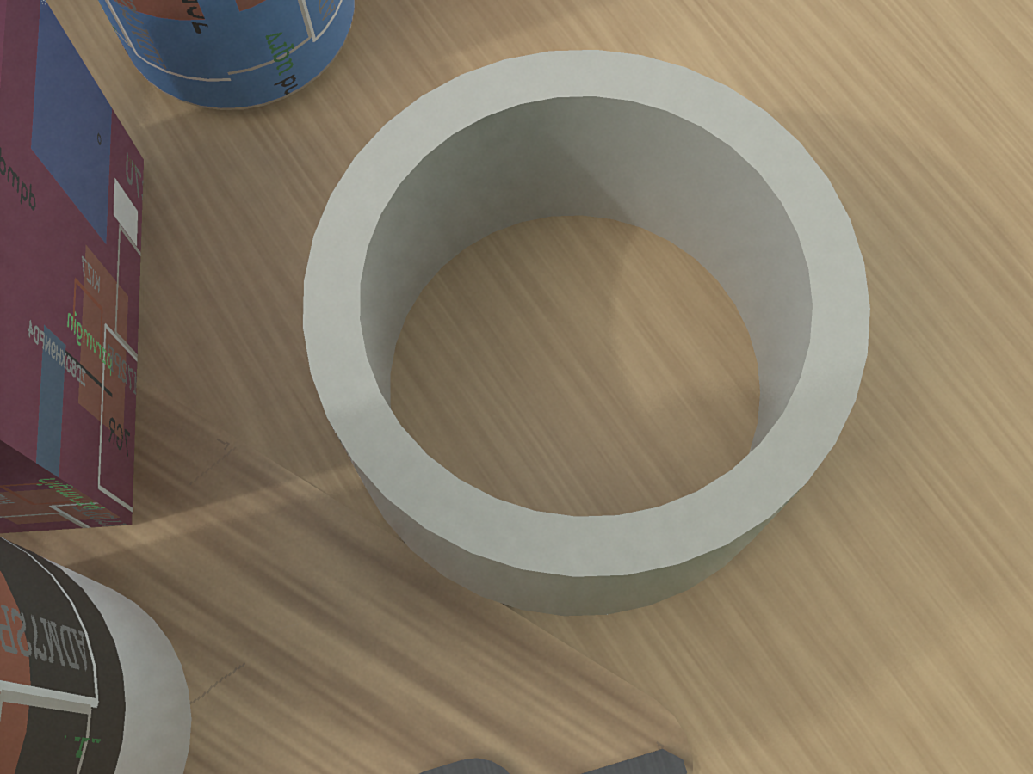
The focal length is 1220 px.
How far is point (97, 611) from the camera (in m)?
0.20
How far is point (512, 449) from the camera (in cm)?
24.7
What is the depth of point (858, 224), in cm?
26.1
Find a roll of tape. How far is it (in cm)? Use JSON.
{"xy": [623, 169], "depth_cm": 24.0}
